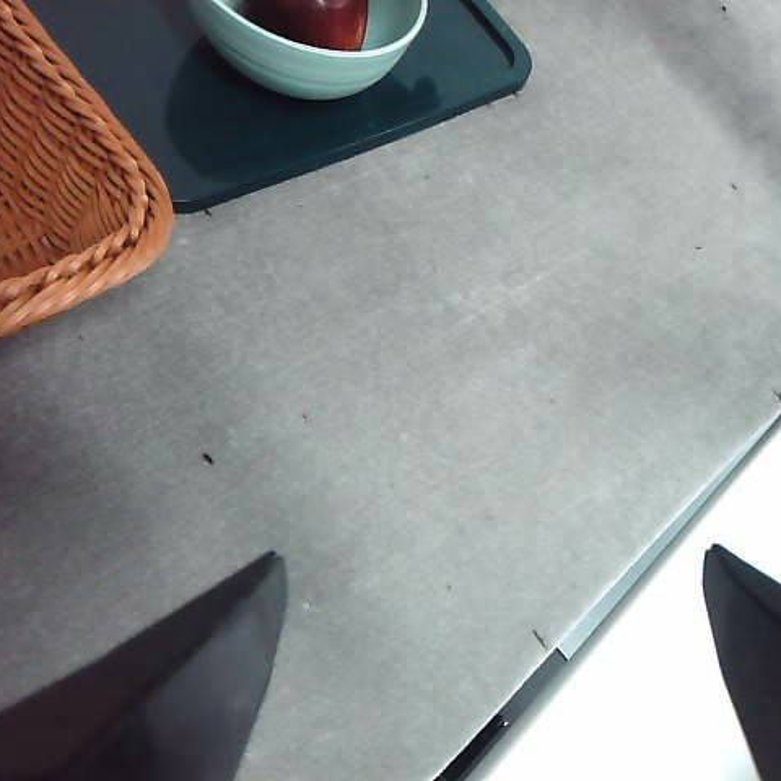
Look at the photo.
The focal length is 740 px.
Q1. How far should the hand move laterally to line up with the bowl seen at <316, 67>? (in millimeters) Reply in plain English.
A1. In the left-right direction, the bowl seen at <316, 67> is displaced from the claw by 84 mm left.

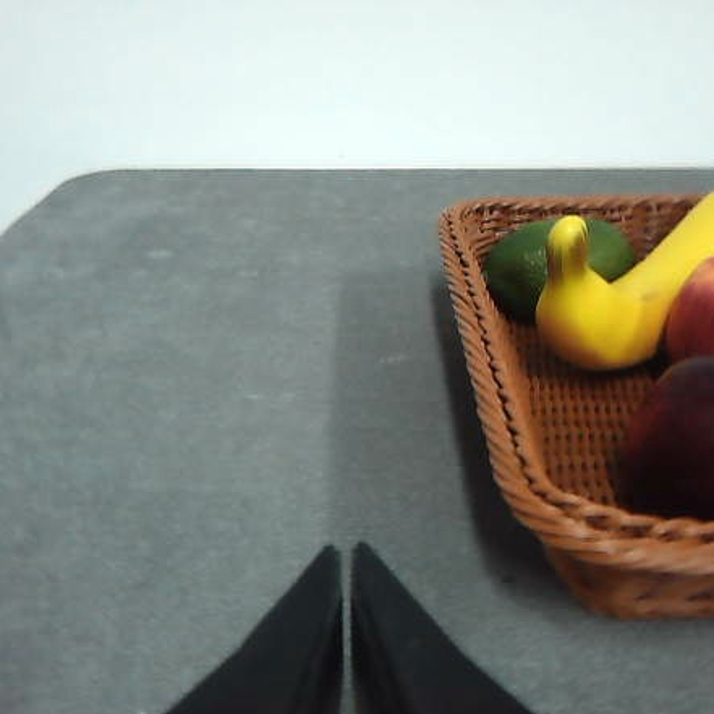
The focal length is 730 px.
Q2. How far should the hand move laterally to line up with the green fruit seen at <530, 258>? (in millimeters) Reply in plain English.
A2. In the left-right direction, the green fruit seen at <530, 258> is displaced from the claw by 96 mm right.

